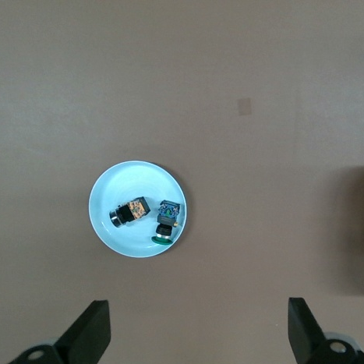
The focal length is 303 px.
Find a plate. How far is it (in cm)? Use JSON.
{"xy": [124, 182], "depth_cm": 57.2}
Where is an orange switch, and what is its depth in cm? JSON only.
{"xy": [129, 212], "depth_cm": 55.3}
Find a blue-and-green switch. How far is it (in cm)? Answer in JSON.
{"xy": [167, 221], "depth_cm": 55.4}
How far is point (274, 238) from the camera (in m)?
0.581
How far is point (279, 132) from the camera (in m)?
0.551
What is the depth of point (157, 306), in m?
0.608
